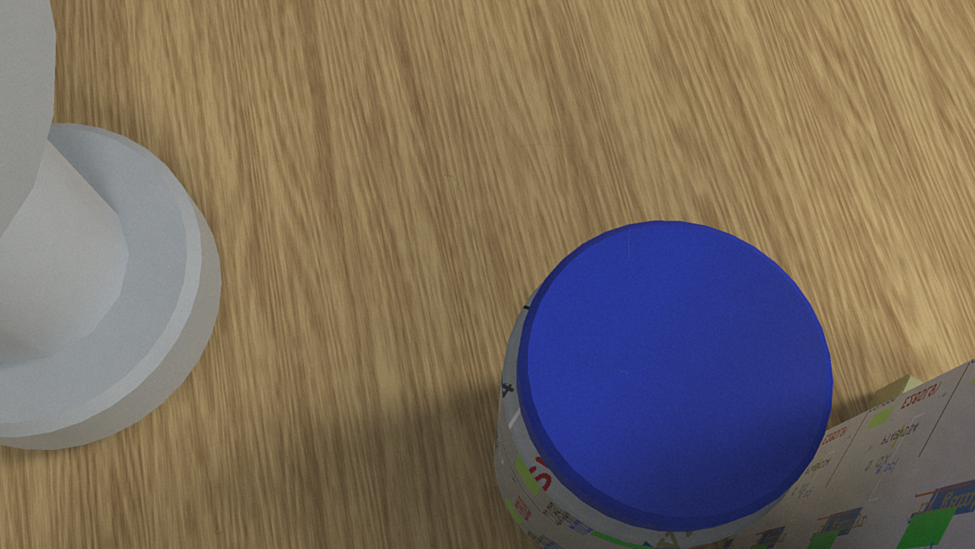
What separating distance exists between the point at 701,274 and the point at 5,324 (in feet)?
0.679

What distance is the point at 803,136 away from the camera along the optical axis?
38.2 cm

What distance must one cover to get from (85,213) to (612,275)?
6.87 inches

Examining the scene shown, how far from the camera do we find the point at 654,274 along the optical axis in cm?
20.8

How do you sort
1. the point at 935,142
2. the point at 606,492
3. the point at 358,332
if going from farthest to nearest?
1. the point at 935,142
2. the point at 358,332
3. the point at 606,492

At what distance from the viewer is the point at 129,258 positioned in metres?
0.324

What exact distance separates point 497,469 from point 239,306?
0.395ft

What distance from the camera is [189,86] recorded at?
38.7 cm

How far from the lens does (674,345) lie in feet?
0.666

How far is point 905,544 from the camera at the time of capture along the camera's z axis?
6.90 inches

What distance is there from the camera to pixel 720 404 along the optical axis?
0.199 metres

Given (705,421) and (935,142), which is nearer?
(705,421)

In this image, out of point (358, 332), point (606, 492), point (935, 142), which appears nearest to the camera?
point (606, 492)

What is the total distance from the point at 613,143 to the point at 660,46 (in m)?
0.051

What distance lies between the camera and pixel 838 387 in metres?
0.347

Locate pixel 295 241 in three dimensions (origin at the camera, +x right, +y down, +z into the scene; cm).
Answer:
(-7.6, -1.3, 36.4)

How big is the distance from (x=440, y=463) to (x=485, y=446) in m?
0.017

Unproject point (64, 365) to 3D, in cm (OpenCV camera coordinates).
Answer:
(-14.2, 3.1, 31.1)

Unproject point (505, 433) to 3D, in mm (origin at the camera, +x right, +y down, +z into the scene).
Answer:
(4, 40, 231)

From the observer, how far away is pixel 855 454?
0.244 meters

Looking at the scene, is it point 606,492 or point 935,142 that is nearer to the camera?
point 606,492

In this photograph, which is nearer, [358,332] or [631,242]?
[631,242]

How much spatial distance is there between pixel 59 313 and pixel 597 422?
0.186m
